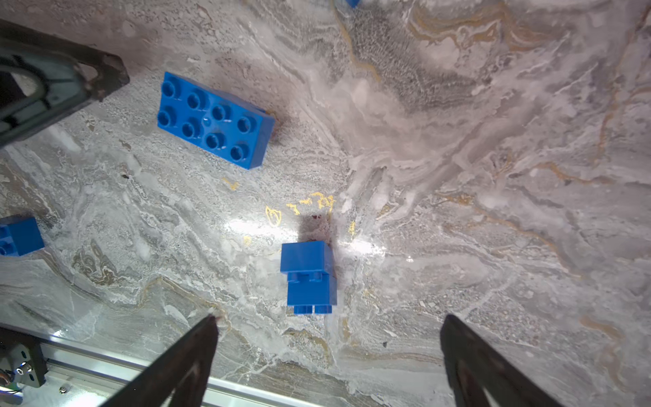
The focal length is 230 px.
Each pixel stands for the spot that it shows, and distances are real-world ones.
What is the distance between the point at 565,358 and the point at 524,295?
0.208 ft

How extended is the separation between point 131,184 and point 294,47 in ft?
0.593

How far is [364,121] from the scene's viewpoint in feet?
0.523

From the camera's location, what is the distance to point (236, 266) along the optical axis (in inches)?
8.21

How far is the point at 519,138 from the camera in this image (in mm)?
147

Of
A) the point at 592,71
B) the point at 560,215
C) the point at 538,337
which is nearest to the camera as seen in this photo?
the point at 592,71

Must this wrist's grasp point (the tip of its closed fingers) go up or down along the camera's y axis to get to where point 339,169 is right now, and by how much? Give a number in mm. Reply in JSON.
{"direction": "up", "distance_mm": 71}

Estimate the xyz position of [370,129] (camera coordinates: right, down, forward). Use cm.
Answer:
(3.2, -4.5, 16.0)

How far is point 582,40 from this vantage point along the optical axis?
13.0 centimetres

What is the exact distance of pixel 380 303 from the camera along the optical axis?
0.639 ft

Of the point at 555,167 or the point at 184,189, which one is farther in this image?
the point at 184,189

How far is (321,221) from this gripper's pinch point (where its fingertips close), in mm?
95

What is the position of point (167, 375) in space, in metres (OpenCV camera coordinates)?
(-0.049, 0.051, 0.070)

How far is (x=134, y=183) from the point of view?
0.203m

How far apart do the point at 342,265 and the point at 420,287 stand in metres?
0.065

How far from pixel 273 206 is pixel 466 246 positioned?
151mm

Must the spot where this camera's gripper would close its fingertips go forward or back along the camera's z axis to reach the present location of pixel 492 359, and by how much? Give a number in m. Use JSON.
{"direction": "back", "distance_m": 0.023}

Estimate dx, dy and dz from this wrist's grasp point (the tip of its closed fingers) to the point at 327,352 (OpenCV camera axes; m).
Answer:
(0.001, 0.085, 0.122)

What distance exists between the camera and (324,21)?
0.148m

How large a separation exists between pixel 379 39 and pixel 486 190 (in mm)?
119

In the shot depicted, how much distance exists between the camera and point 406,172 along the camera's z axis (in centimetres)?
16.4

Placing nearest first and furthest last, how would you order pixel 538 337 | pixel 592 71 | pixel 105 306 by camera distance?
1. pixel 592 71
2. pixel 538 337
3. pixel 105 306

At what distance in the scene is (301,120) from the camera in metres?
0.166

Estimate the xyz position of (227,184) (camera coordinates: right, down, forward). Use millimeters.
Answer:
(-81, -11, 189)

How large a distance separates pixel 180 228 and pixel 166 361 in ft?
0.527

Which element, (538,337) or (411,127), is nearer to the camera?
(411,127)
